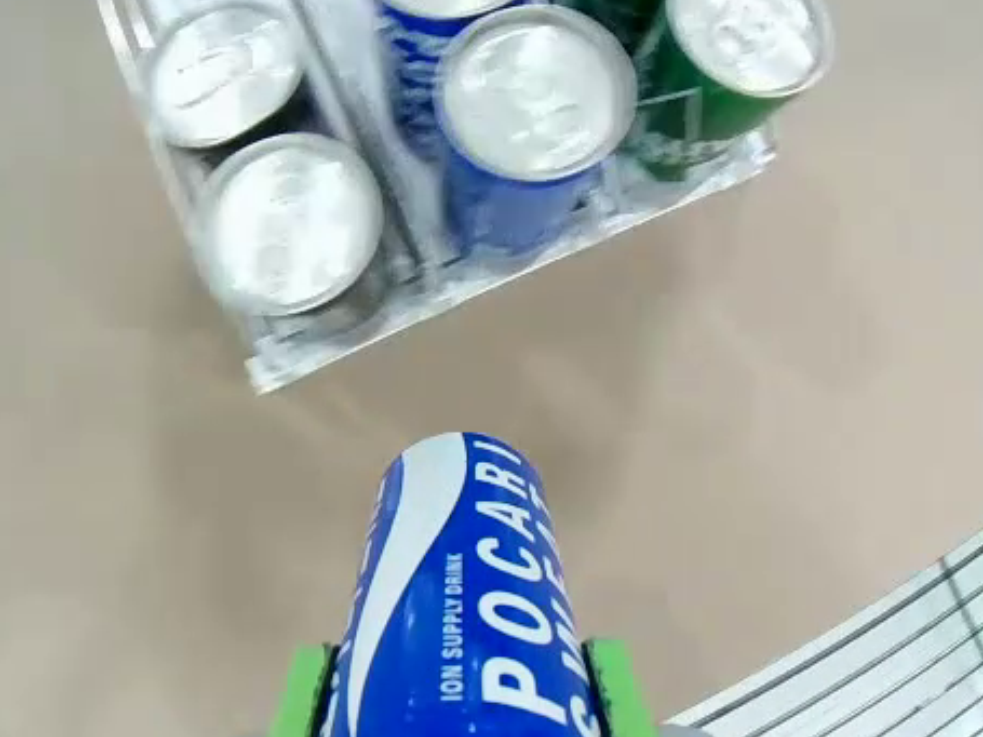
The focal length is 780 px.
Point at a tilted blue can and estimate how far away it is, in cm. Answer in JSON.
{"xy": [461, 627], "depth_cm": 12.6}
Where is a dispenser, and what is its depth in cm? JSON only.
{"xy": [288, 355], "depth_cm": 32.2}
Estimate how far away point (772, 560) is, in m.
0.350
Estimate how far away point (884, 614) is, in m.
0.497
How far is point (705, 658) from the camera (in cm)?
35.1
